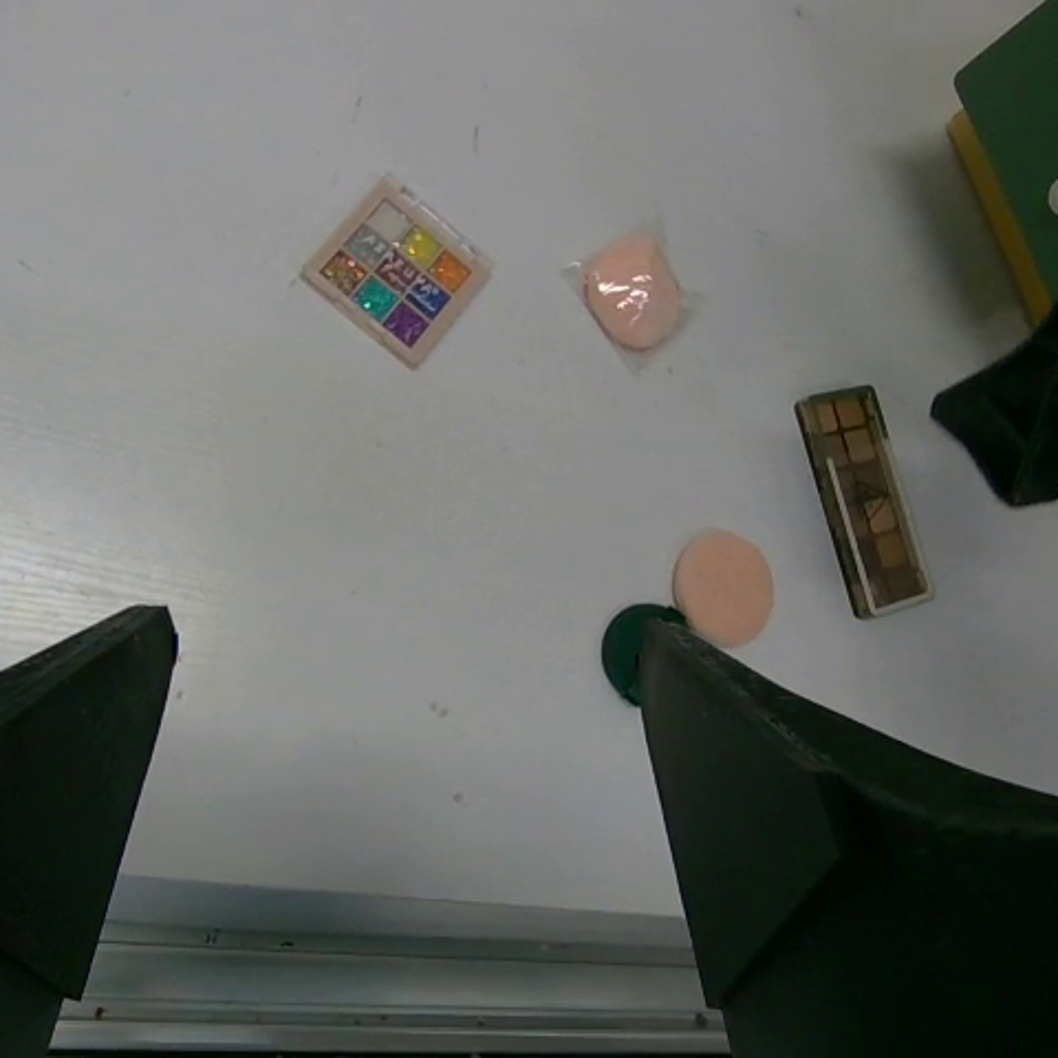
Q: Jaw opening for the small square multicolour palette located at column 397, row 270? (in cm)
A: roughly 7.2 centimeters
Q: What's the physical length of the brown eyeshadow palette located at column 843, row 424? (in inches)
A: Around 5.0 inches, longest side.
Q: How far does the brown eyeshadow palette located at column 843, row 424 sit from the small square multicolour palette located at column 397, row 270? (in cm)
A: Just about 27.1 centimeters.
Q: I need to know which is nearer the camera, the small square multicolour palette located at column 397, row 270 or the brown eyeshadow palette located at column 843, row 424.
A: The closer one is the small square multicolour palette.
